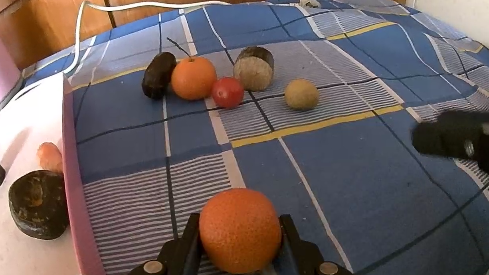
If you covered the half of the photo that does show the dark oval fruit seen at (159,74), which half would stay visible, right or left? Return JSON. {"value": "right"}
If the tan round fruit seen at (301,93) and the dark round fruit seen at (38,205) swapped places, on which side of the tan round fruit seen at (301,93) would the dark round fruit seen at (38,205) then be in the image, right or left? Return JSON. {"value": "right"}
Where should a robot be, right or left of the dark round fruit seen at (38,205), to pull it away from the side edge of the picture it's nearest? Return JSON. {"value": "right"}
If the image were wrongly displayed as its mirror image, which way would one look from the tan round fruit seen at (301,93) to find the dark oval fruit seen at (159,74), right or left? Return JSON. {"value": "right"}
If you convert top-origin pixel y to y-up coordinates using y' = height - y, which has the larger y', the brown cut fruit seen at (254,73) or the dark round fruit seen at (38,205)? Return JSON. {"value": "the brown cut fruit"}
